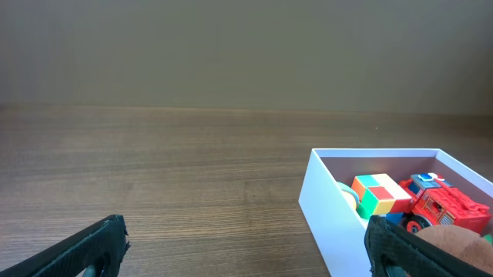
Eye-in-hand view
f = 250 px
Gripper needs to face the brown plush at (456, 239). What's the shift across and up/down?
186 millimetres to the right / 105 millimetres down
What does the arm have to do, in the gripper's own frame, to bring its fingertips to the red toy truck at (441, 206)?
227 millimetres to the right / 126 millimetres down / 155 millimetres forward
